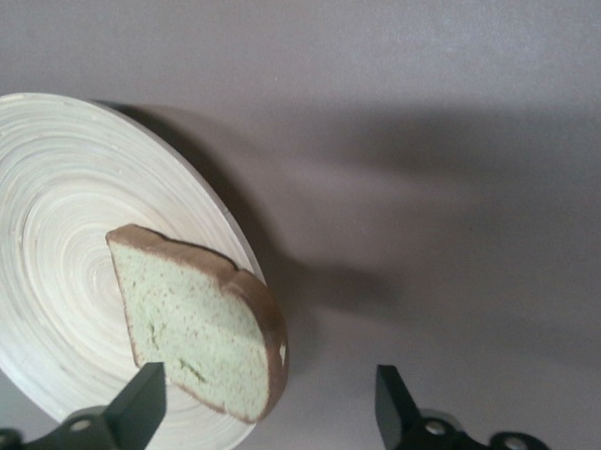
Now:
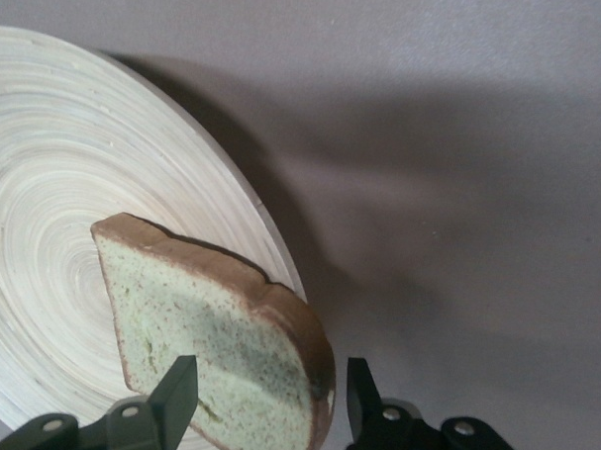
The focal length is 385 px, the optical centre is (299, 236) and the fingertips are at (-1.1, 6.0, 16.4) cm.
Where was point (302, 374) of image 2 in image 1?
[258, 332]
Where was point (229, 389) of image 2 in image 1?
[211, 353]
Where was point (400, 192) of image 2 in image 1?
[335, 198]
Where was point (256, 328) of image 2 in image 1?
[226, 301]
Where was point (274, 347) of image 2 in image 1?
[238, 314]
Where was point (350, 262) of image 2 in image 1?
[303, 254]
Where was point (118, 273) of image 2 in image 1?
[127, 270]
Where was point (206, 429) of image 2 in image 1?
[197, 391]
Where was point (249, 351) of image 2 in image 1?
[222, 320]
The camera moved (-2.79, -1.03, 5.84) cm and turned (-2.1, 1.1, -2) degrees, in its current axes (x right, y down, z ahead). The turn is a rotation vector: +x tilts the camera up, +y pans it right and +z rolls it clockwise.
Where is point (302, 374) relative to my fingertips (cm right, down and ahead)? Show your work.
Same point in image 1: (258, 332)
Lens distortion: small
Corrected for the turn = (258, 332) rotated by (2.1, -1.1, 2) degrees = (248, 316)
Disparity in y = 316 - 374 = -58 px
Pixels from centre = 316 - 236 = 80 px
Depth = (focal length × move down - pixels from centre × move ahead) / disparity = (385 × (-1.03) - 80 × 5.84) / (-58) = (-396.55 - 467.2) / (-58) = -863.75 / (-58) = 14.9 cm
Right of the camera = (x - centre x) × depth / focal length = (302 - 299) × 14.9 / 385 = 0.1 cm
Down from the camera = (y - centre y) × depth / focal length = (374 - 236) × 14.9 / 385 = 5.3 cm
From the fingertips = (right, down, depth) - fingertips = (0.1, 5.3, 14.9) - (-1.1, 6.0, 16.4) = (1.2, -0.7, -1.5) cm
Between the fingers? yes
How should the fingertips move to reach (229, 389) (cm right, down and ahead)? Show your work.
Same point in image 1: (211, 353)
Lens distortion: small
Corrected for the turn = (211, 353) rotated by (2.1, -1.1, 2) degrees = (200, 335)
Disparity in y = 335 - 389 = -54 px
Pixels from centre = 335 - 236 = 99 px
Depth = (focal length × move down - pixels from centre × move ahead) / disparity = (385 × (-1.03) - 99 × 5.84) / (-54) = (-396.55 - 578.16) / (-54) = -974.71 / (-54) = 18.1 cm
Right of the camera = (x - centre x) × depth / focal length = (229 - 299) × 18.1 / 385 = -3.3 cm
Down from the camera = (y - centre y) × depth / focal length = (389 - 236) × 18.1 / 385 = 7.2 cm
From the fingertips = (right, down, depth) - fingertips = (-3.3, 7.2, 18.1) - (-1.1, 6.0, 16.4) = (-2.2, 1.2, 1.7) cm
Between the fingers? no
